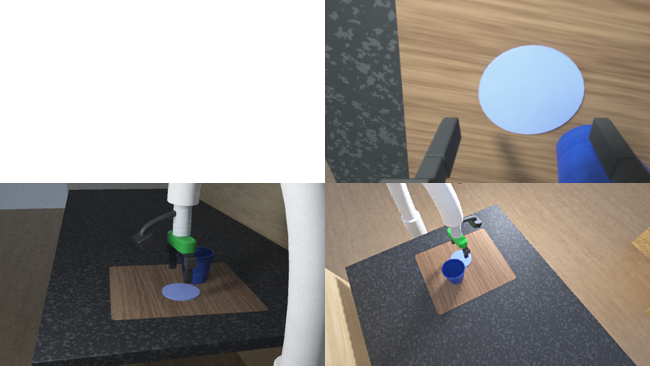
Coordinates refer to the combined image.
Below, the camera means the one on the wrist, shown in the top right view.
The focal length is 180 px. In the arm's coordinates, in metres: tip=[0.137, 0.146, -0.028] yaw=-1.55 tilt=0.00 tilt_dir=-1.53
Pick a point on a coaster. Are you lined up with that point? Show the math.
Coaster: pixel (531, 89)
Spot straight below the gripper: (520, 87)
Gap right in the picture ~ 0.009 m
Gap up in the picture ~ -0.002 m
Picture right, in the arm's axes = (cos(yaw), sin(yaw)) = (cos(-1.55), sin(-1.55)) = (0.021, -1.000)
Picture up, in the arm's axes = (-sin(yaw), cos(yaw)) = (1.000, 0.021)
Move = gap right * picture right + gap up * picture up = 0.009 * (0.021, -1.000) + (-0.002) * (1.000, 0.021) = (-0.002, -0.009) m
New position = tip + move = (0.137, 0.146) + (-0.002, -0.009) = (0.135, 0.137) m
Length of the move = sqrt((-0.002)**2 + (-0.009)**2) = 0.009 m
Lined up (within 0.02 m)? 0.009 < 0.02, so yes
